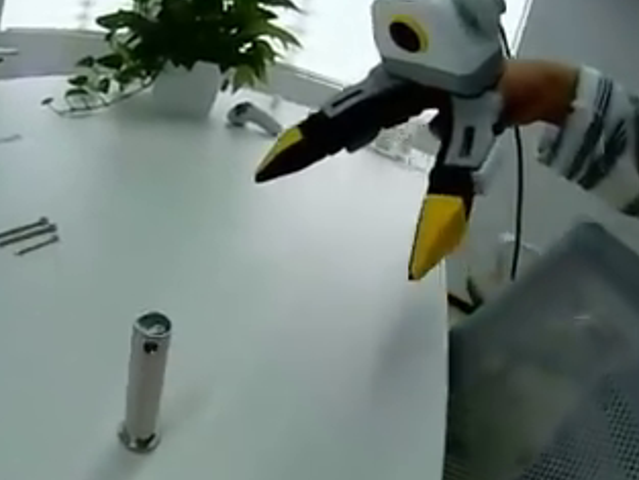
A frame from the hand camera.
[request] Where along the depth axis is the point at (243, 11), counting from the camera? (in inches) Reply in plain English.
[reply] The point at (243, 11) lies at roughly 30.8 inches from the camera.
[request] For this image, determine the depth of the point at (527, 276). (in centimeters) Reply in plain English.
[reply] Looking through the camera, the point at (527, 276) is about 33.0 centimeters away.
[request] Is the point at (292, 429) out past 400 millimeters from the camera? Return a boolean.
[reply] false
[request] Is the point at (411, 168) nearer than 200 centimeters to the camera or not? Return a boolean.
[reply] true
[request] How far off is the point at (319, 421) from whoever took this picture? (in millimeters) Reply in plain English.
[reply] The distance between the lens and the point at (319, 421) is 208 millimeters.
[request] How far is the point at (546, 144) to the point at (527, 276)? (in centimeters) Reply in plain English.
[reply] Going straight from the point at (546, 144) to the point at (527, 276) covers 10.9 centimeters.
